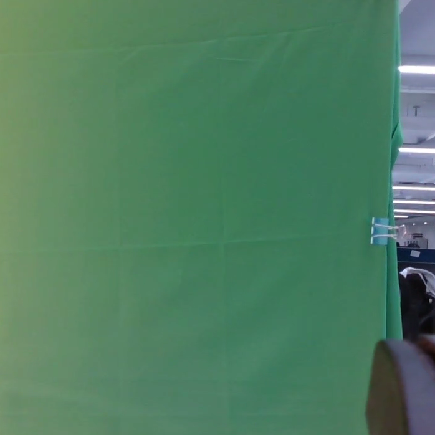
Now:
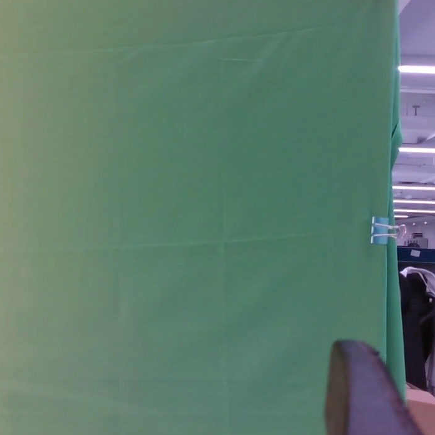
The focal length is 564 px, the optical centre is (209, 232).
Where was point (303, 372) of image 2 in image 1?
[304, 373]
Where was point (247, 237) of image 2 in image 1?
[247, 237]
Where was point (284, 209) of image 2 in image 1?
[285, 209]
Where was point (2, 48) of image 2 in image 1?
[3, 48]
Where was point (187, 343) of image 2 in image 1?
[188, 344]
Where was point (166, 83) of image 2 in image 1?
[167, 84]
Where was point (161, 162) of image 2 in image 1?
[162, 162]
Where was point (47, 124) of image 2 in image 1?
[48, 125]
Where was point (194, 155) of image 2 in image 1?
[194, 156]
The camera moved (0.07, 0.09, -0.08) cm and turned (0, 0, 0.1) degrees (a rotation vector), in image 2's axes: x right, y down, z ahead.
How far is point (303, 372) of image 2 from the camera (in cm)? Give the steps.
Match in image 1: (304, 373)
Lens distortion: small
With the camera's turn undone = (304, 373) rotated by (0, 0, -0.1) degrees = (304, 373)
Disparity in x = 304 - 303 = 1 px, too small to triangulate
Depth ≈ 68.4 cm
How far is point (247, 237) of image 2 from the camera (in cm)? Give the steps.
Match in image 1: (247, 237)
Lens distortion: small
With the camera's turn undone = (247, 237) rotated by (0, 0, -0.1) degrees = (247, 237)
Disparity in x = 247 - 247 = 0 px, too small to triangulate
Depth ≈ 68.4 cm
